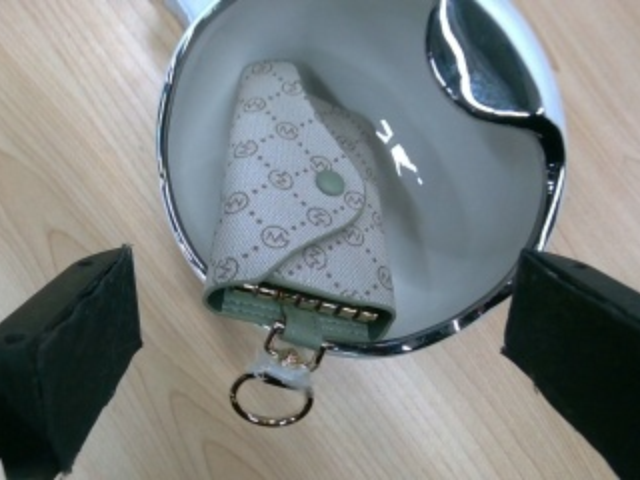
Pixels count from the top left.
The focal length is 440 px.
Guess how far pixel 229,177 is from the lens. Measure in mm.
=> 143 mm
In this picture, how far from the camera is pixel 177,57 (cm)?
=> 13.1 cm
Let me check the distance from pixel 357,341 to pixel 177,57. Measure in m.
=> 0.107 m
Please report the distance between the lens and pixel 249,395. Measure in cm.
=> 20.8 cm
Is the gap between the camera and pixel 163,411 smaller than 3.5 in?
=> no
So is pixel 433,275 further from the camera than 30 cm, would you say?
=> no
